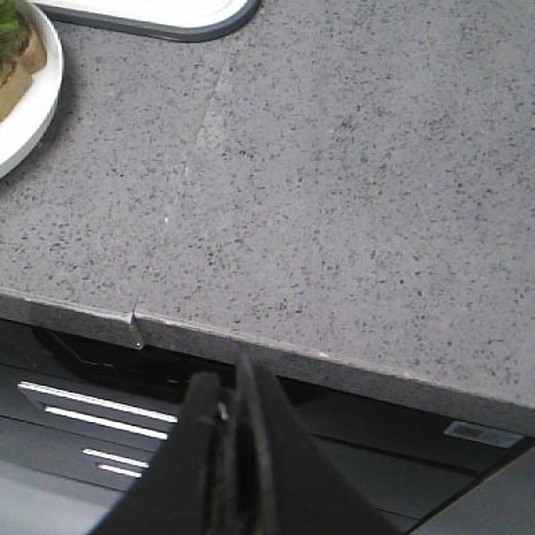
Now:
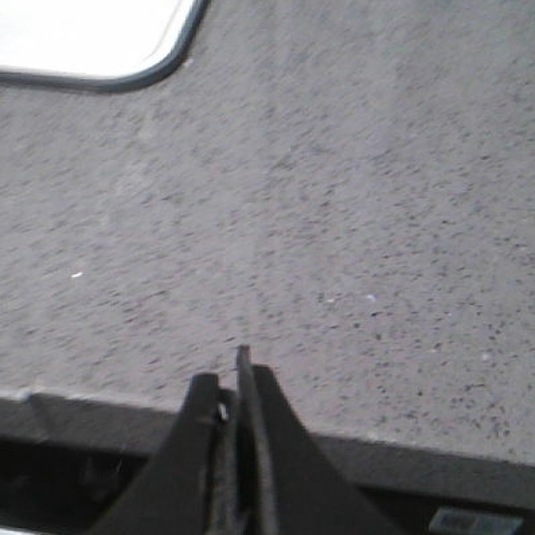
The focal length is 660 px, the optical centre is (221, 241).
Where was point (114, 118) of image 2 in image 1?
[195, 68]
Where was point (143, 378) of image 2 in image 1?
[223, 313]
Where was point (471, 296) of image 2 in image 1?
[503, 262]
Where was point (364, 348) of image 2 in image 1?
[407, 302]
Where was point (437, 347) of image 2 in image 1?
[468, 305]
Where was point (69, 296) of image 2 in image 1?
[160, 238]
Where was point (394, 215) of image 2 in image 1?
[444, 181]
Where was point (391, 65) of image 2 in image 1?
[457, 24]
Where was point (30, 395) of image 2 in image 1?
[134, 318]
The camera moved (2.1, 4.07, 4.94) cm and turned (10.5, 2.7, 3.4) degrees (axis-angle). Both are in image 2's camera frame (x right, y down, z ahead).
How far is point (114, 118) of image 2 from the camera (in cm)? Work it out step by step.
In image 1: (195, 68)
Lens distortion: small
Without the rotation = (195, 68) rotated by (-10.5, -2.7, -3.4) degrees = (159, 195)
Disparity in y = 195 - 118 = 77 px
Pixels from centre = 195 - 241 = -46 px
Depth = (focal length * move down - pixels from centre * move ahead) / disparity = (660 * 4.07 - (-46) * 4.94) / 77 = (2686.2 - (-227.24)) / 77 = 2913.44 / 77 = 37.8 cm
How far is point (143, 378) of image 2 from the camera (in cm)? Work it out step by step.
In image 1: (223, 313)
Lens distortion: small
Without the rotation = (223, 313) rotated by (-10.5, -2.7, -3.4) degrees = (199, 440)
Disparity in y = 440 - 378 = 62 px
Pixels from centre = 440 - 241 = 199 px
Depth = (focal length * move down - pixels from centre * move ahead) / disparity = (660 * 4.07 - 199 * 4.94) / 62 = (2686.2 - 983.06) / 62 = 1703.14 / 62 = 27.5 cm
